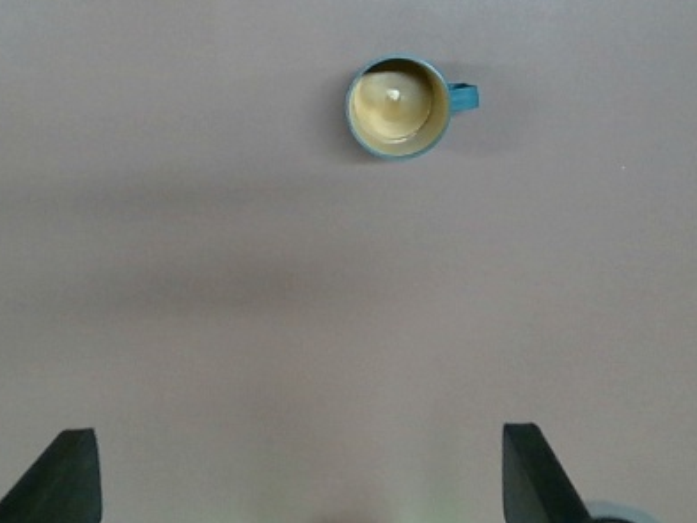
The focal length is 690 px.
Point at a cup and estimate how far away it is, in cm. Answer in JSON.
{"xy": [403, 105], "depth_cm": 62.3}
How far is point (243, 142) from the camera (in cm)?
63.9
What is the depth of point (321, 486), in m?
0.70
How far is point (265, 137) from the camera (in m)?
0.64
